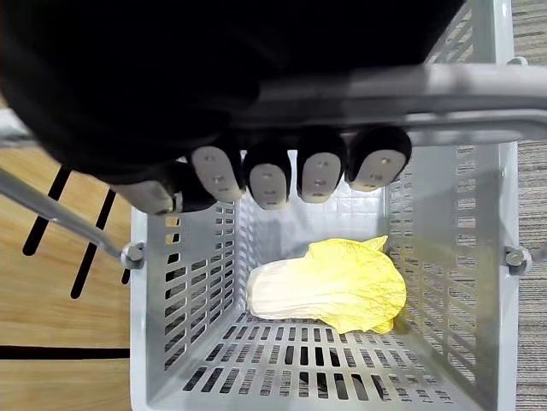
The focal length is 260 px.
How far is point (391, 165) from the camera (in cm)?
8.1
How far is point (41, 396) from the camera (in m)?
0.313
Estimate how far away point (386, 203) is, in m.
0.347
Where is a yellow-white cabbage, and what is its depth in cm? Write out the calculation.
Position in the image: (332, 287)
Edge pixels: (247, 284), (405, 284)
Size in the image = 405 − 247 = 158 px
Actual size ≈ 18.3 cm
Depth = focal length × actual size ÷ size in the image = 260 × 18.3 ÷ 158 = 30.1 cm
